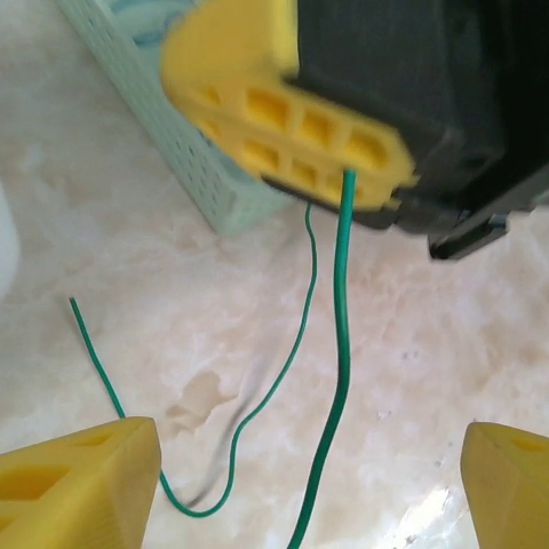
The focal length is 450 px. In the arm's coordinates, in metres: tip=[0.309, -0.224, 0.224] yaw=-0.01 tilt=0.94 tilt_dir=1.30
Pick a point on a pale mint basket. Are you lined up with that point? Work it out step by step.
Pale mint basket: at (232, 200)
Where the gripper would land if lowered straight down: (196, 471)
Gap right in the picture: about -0.003 m
Gap up in the picture: about 0.149 m
Picture right, in the arm's axes = (cos(yaw), sin(yaw)) = (cos(-0.01), sin(-0.01)) = (1.000, -0.010)
Picture up, in the arm's axes = (-sin(yaw), cos(yaw)) = (0.010, 1.000)
Move = gap right * picture right + gap up * picture up = -0.003 * (1.000, -0.010) + 0.149 * (0.010, 1.000) = (-0.002, 0.149) m
Goal = tip + move = (0.309, -0.224) + (-0.002, 0.149) = (0.307, -0.075) m
Length of the move = sqrt((-0.002)^2 + 0.149^2) = 0.149 m
Lined up (within 0.02 m)? 0.149 >= 0.02, so no
